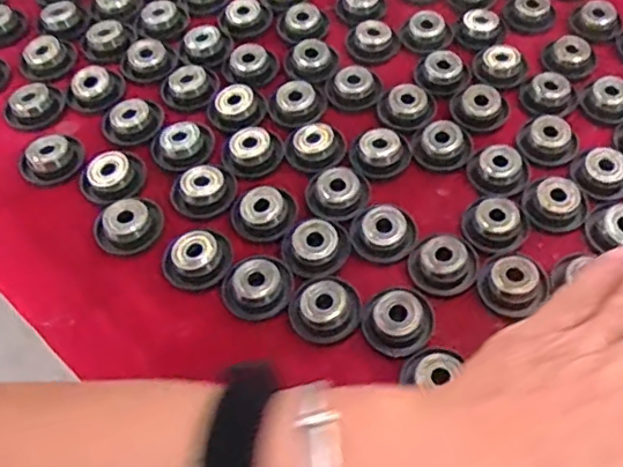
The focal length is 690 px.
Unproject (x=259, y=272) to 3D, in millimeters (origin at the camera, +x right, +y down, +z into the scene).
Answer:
(-24, 18, 332)

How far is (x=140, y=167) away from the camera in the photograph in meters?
0.384

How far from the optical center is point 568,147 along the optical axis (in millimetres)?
358

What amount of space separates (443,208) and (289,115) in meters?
0.102

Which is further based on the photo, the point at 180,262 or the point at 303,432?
the point at 180,262

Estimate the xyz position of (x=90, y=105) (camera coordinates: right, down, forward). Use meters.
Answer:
(-0.128, -0.075, 0.414)

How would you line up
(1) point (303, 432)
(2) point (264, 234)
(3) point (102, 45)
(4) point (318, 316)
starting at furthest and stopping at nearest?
(3) point (102, 45), (2) point (264, 234), (4) point (318, 316), (1) point (303, 432)

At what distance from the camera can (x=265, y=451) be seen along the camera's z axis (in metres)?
0.215

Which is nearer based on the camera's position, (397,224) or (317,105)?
(397,224)

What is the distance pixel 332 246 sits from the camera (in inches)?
13.30

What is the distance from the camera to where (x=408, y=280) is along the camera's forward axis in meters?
0.335

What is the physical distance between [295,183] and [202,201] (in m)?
0.049

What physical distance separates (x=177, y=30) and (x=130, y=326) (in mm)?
202

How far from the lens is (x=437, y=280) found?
330mm

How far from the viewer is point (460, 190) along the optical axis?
364 millimetres

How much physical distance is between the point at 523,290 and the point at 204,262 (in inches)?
5.99

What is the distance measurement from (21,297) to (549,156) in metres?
0.277

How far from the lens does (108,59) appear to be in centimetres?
43.4

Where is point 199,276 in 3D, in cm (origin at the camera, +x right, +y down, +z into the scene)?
(-5.3, 2.0, 34.3)

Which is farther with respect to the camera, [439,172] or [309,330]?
[439,172]

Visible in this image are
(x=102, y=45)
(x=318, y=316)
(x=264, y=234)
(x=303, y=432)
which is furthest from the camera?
(x=102, y=45)

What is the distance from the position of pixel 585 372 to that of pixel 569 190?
13.1cm

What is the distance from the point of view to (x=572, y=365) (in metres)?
0.235
